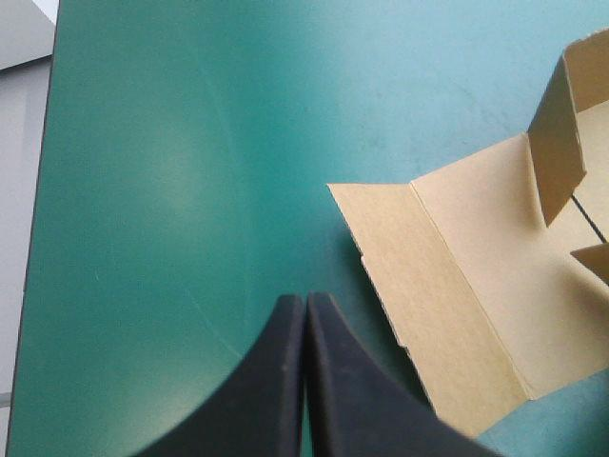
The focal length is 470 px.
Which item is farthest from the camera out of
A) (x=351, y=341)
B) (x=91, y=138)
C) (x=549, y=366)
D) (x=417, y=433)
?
(x=91, y=138)

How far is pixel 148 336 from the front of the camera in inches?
14.88

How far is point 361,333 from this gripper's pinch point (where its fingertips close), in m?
0.25

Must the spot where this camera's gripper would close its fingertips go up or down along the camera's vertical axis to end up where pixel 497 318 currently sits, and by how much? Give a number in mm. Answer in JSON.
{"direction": "down", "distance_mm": 50}

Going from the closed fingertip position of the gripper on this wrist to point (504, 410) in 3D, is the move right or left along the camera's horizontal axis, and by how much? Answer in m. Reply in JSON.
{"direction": "right", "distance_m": 0.136}

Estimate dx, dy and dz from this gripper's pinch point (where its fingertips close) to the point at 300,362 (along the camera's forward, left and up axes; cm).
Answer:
(-2.8, 0.2, 0.1)

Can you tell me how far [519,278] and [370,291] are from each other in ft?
0.36

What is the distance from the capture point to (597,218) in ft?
1.19

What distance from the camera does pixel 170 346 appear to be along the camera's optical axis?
0.37 metres

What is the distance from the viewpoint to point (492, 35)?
43.0 centimetres

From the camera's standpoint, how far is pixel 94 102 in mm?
469

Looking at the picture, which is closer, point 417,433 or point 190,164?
point 417,433

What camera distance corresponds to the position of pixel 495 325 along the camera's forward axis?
1.117 ft

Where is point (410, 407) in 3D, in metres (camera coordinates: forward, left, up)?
(0.070, -0.016, -0.030)

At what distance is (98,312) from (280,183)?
0.18 metres

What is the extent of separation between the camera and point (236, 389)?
0.08 m

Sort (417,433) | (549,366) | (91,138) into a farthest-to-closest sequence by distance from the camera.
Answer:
(91,138) > (549,366) > (417,433)

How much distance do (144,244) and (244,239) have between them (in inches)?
3.47

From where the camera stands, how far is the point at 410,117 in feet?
1.36

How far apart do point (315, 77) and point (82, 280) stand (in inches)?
10.80

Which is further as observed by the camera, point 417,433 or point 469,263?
point 469,263

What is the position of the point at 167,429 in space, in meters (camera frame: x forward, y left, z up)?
(0.353, 0.098, -0.167)

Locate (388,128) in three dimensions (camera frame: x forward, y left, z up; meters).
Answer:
(0.413, -0.077, 0.068)

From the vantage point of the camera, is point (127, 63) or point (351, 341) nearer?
point (351, 341)

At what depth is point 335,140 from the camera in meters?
0.42

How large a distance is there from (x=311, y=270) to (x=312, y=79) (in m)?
0.18

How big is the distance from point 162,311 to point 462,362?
23.2 cm
